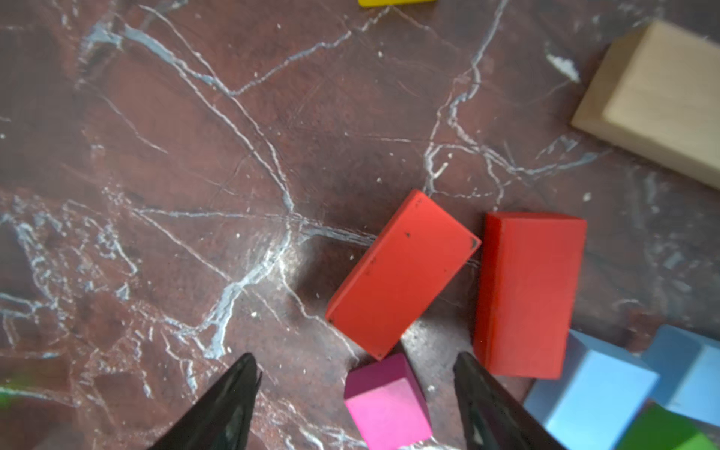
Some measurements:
From this photo, how wide is the small painted red block at column 423, row 246?
Answer: My estimate is 3.0cm.
Report the longest visible dimension of the small painted red block at column 423, row 246.
Answer: I make the small painted red block at column 423, row 246 about 5.8cm.
What's the distance to the small painted red block at column 423, row 246 from the camera position?
Answer: That's 9.1cm.
